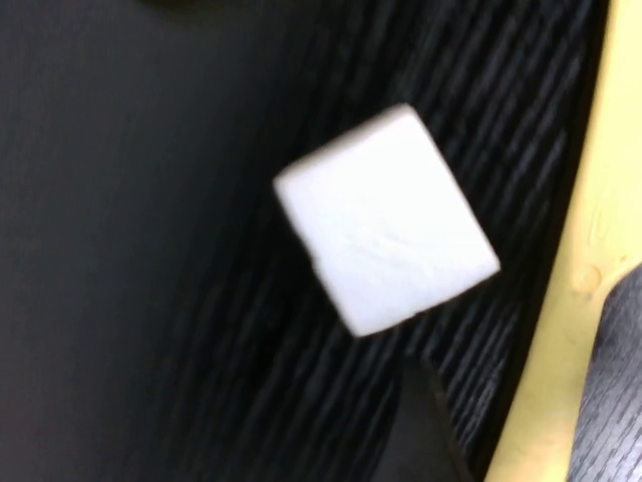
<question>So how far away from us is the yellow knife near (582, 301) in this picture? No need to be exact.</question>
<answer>133 millimetres</answer>
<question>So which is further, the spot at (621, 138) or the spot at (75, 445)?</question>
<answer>the spot at (75, 445)</answer>
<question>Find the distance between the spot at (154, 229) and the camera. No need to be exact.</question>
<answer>139 millimetres</answer>
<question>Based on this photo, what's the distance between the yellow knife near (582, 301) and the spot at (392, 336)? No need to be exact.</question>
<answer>42 millimetres</answer>
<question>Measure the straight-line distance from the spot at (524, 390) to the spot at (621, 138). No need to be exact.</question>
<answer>59 millimetres</answer>
